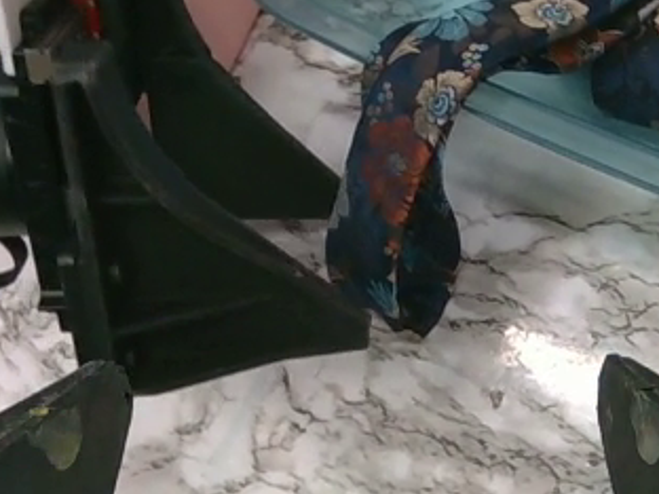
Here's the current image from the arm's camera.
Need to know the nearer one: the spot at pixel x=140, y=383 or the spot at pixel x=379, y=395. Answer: The spot at pixel x=140, y=383, I think.
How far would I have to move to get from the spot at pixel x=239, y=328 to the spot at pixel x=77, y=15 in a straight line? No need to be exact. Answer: Best guess: 11 centimeters.
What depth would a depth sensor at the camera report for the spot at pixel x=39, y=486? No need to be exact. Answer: Its depth is about 11 centimeters.
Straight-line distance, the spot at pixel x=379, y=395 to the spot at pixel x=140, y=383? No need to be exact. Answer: Somewhere around 11 centimeters.
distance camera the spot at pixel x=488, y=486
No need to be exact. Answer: 30 centimeters from the camera.
